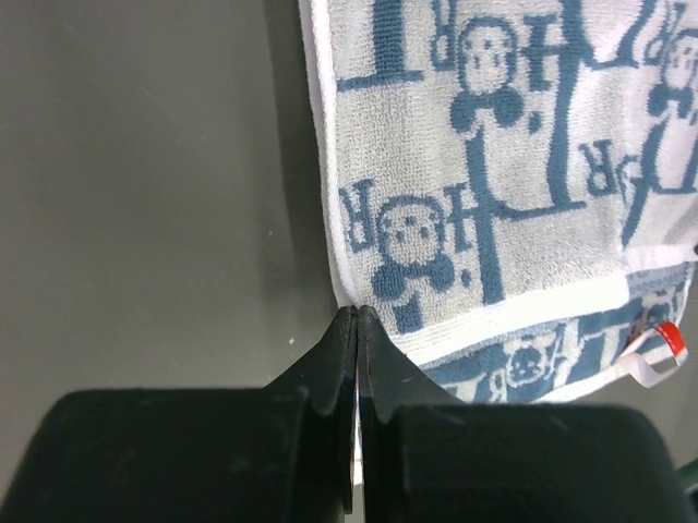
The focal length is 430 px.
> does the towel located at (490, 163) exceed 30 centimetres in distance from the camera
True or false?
false
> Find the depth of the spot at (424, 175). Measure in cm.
14.9 centimetres
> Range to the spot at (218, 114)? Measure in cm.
12.9 centimetres
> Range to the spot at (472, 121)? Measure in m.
0.151 metres
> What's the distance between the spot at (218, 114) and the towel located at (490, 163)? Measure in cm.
9.8 centimetres
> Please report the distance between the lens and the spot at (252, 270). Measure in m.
0.151 metres
